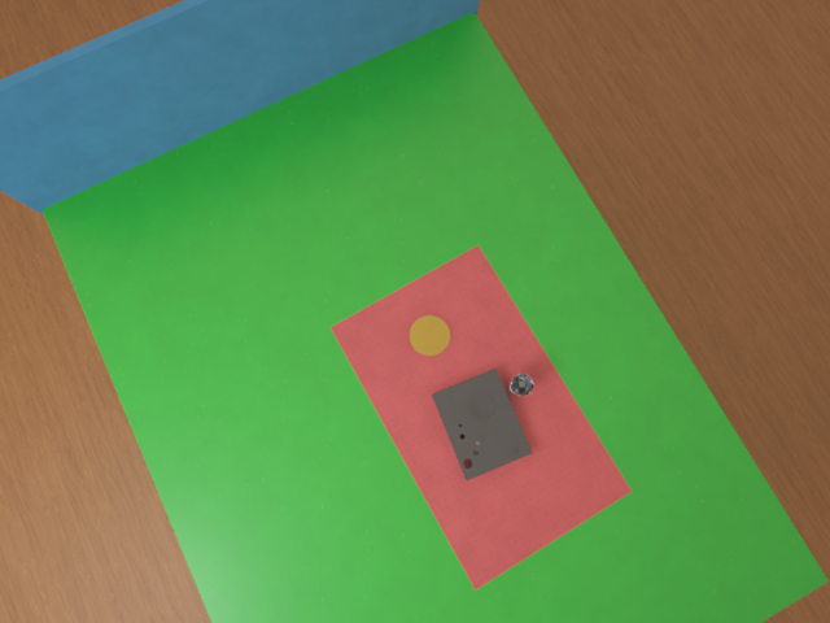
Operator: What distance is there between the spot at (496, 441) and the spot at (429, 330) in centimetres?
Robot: roughly 27 centimetres
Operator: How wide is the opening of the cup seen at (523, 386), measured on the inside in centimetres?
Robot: roughly 4 centimetres
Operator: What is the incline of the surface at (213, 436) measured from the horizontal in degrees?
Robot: roughly 0°
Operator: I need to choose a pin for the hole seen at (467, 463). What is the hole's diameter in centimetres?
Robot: roughly 2 centimetres
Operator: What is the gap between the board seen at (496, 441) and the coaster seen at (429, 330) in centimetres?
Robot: roughly 7 centimetres
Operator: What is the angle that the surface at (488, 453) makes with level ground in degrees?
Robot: roughly 0°
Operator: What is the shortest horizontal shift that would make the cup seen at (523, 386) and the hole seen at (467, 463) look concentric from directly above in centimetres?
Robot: roughly 19 centimetres
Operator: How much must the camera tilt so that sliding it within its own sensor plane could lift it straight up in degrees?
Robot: roughly 78°
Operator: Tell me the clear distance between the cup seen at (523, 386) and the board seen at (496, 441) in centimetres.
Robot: roughly 1 centimetre
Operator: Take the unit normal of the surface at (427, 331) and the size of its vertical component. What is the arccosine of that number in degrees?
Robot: roughly 0°
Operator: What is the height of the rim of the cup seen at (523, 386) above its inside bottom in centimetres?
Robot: roughly 4 centimetres
